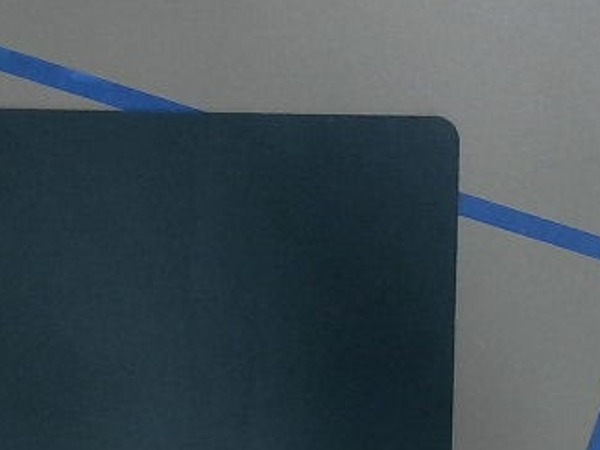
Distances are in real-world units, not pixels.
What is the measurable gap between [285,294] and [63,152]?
11.3 centimetres

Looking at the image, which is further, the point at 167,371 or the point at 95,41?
the point at 167,371

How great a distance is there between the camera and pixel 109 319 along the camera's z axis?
1.283ft

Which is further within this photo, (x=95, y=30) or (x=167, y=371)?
(x=167, y=371)

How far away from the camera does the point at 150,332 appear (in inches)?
15.38

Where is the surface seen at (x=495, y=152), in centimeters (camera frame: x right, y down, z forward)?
(8.5, -3.2, 36.5)

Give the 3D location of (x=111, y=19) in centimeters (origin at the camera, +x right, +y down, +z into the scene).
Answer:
(-7.9, -8.7, 36.6)

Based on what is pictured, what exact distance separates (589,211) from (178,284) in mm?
184

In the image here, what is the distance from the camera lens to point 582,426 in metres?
0.386

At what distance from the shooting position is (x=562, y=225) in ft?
1.211

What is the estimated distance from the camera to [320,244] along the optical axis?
1.239 feet

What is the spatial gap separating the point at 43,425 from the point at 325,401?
0.409 ft

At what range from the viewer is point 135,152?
376 mm

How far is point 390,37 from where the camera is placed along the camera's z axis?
35.9 centimetres

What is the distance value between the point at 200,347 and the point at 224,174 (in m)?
0.078

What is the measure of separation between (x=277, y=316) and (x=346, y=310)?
0.030 m

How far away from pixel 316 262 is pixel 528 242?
94 millimetres

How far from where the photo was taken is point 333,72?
0.364 meters

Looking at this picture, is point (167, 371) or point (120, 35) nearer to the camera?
point (120, 35)

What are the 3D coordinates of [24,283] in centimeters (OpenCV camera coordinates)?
(-11.8, 2.4, 39.0)

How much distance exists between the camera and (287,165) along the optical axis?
372 millimetres
